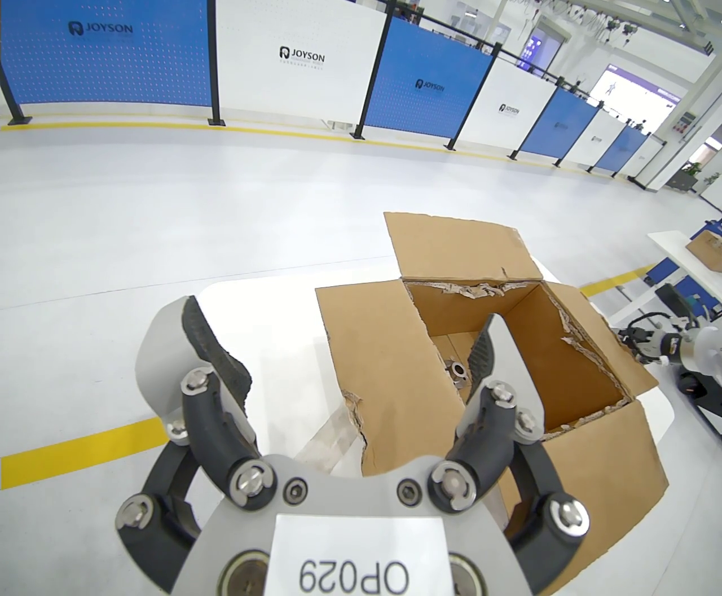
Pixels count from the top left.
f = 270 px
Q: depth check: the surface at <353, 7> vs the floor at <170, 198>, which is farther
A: The surface at <353, 7>.
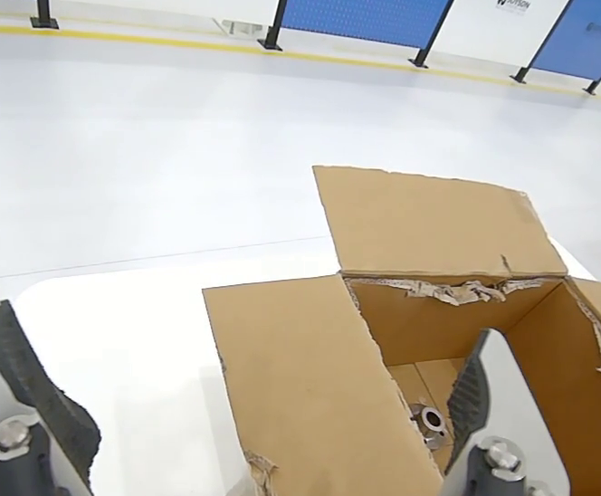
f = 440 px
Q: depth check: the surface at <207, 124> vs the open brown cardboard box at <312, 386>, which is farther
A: The surface at <207, 124>.
